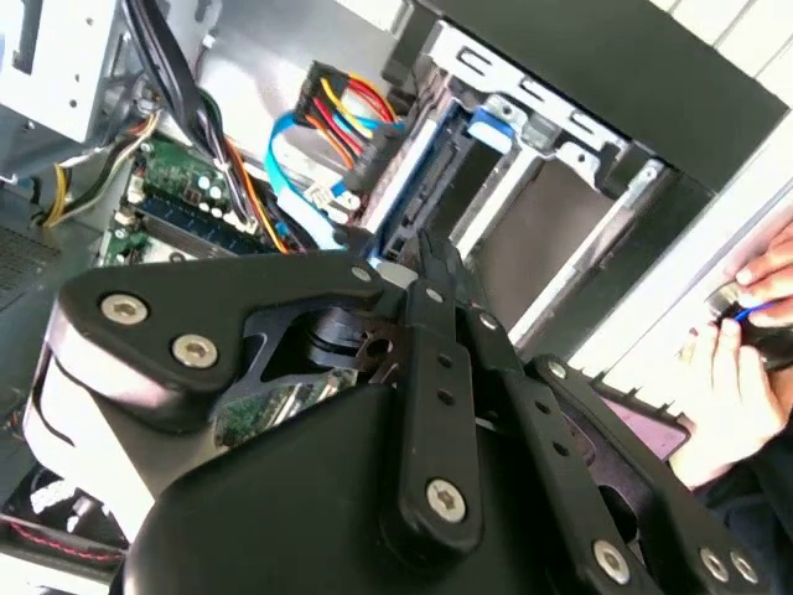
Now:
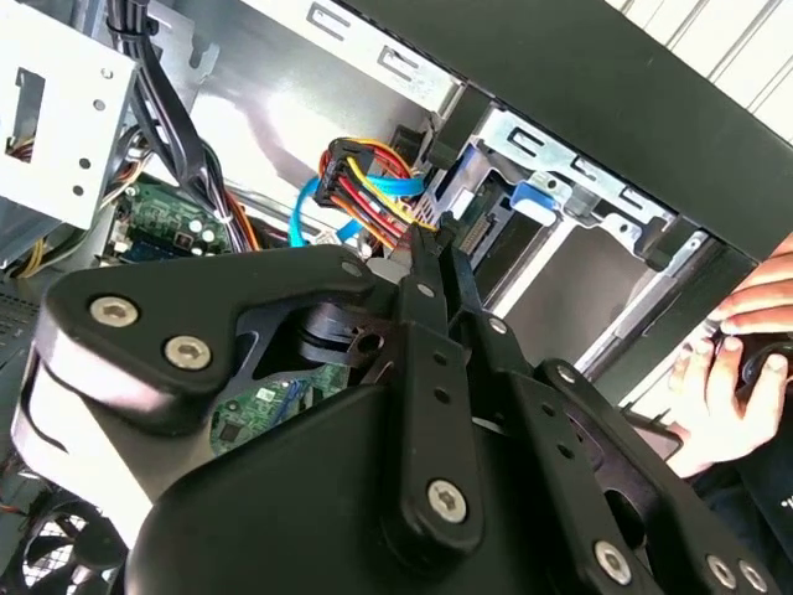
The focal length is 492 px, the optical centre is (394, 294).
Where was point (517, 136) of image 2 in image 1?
[465, 55]
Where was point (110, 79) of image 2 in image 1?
out of view
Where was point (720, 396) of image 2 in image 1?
[727, 383]
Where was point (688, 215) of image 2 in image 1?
[641, 141]
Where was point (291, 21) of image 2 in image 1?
out of view
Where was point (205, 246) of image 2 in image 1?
[212, 202]
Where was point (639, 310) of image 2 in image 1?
[599, 242]
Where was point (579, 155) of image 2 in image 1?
[525, 74]
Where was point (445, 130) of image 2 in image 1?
[398, 49]
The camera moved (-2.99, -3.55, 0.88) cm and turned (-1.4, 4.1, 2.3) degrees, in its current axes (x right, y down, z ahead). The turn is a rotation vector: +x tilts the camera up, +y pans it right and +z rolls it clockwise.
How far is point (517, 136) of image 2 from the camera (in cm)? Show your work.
Same point in image 1: (465, 55)
Lens distortion: small
Without the rotation = (465, 55) rotated by (1.4, -4.1, -2.3) degrees = (420, 40)
Parallax in x = 420 − 517 = -97 px
Pixels from centre = 420 − 394 = 26 px
Depth = (focal length × move right − pixels from centre × move ahead) ÷ parallax = (492 × (-2.99) − 26 × 0.88) ÷ (-97) = (-1471.08 − 22.88) ÷ (-97) = -1493.96 ÷ (-97) = 15.4 cm
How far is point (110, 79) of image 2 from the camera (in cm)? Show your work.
Same point in image 1: out of view, so can't triangulate
Depth ≈ 14.3 cm
